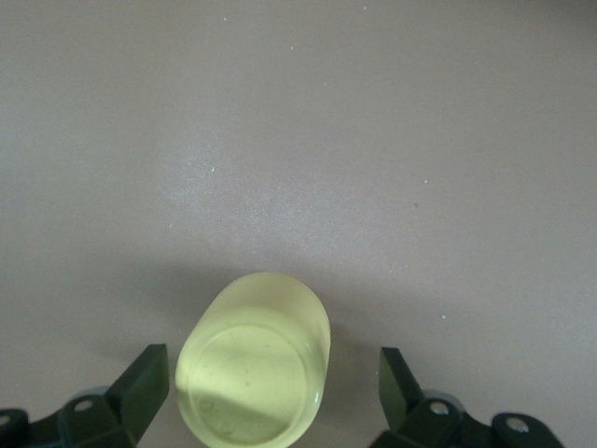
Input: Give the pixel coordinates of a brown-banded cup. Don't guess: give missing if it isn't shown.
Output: missing
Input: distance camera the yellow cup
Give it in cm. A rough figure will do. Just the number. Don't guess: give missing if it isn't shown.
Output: 13
